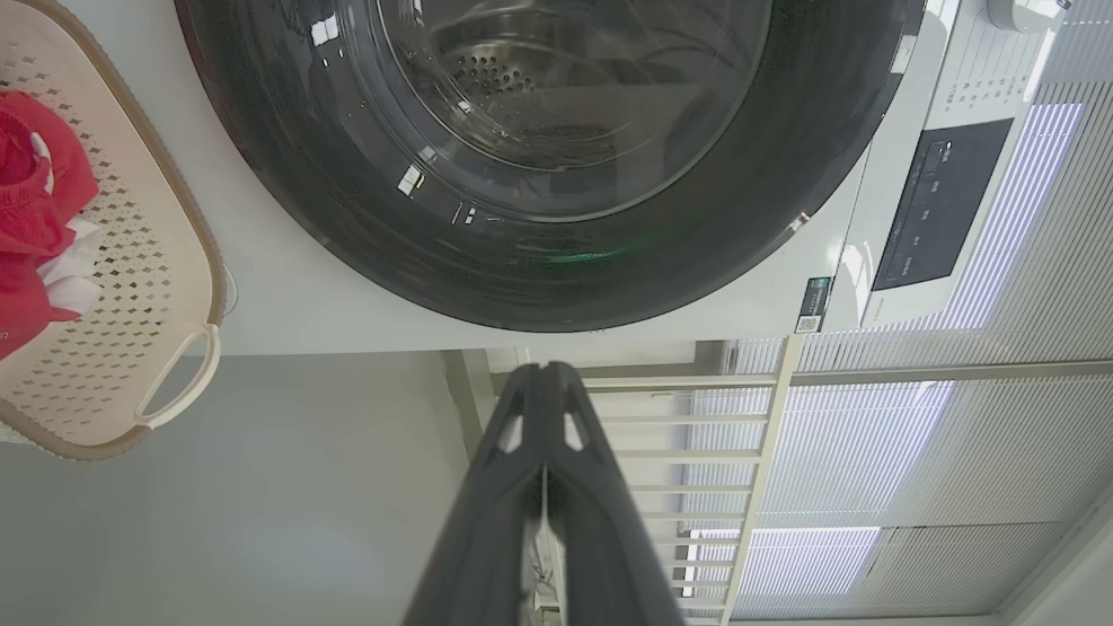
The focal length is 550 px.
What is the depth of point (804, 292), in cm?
52.0
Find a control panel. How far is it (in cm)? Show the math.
Location: (938, 200)
Edges: (905, 285), (968, 126)
Size in pixels = √((968 - 905)² + (285 - 126)²) = 171 px
Physical size ≈ 14.6 cm
Distance = focal length · physical size / size in pixels = 550 · 14.6 / 171 = 47.0 cm
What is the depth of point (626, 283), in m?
0.468
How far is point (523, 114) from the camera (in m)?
0.462
